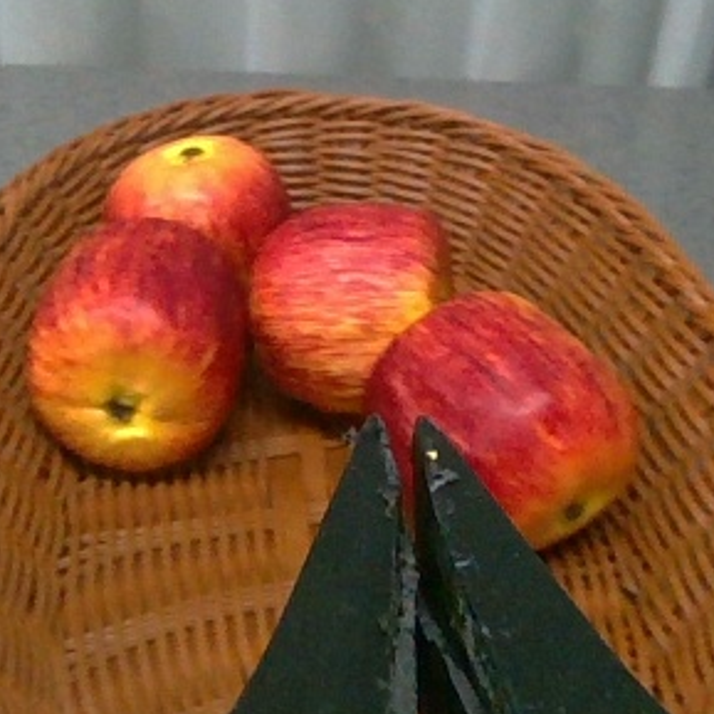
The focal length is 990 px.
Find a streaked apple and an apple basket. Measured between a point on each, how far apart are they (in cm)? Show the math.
Streaked apple: pixel (529, 403), depth ≈ 24.9 cm
Apple basket: pixel (53, 626), depth ≈ 25.5 cm
Difference across the image ≈ 13.5 cm
Depth difference = 25.5 - 24.9 = 0.6 cm
Total distance = sqrt(difference across the image^2 + depth difference^2) = sqrt(13.5^2 + 0.6^2) = 13.5 cm
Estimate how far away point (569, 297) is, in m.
0.358
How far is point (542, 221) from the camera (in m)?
0.380
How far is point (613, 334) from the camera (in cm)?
33.2
